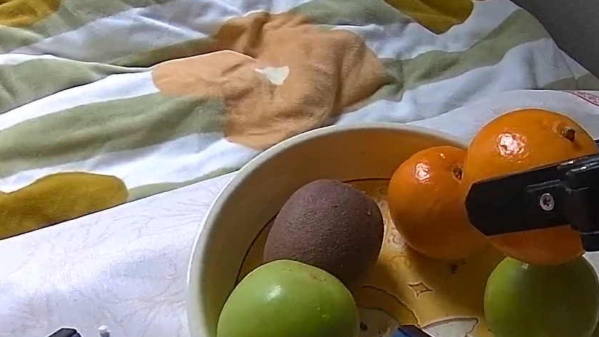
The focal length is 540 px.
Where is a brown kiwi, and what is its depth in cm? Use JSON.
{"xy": [322, 229], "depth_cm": 22.6}
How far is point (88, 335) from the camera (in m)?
0.24
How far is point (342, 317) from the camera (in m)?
0.20
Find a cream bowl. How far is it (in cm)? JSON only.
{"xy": [216, 231], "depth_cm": 23.6}
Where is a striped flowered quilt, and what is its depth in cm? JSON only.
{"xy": [101, 59], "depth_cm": 66.2}
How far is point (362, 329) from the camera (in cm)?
23.4
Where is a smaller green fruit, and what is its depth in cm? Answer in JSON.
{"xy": [541, 309], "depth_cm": 19.5}
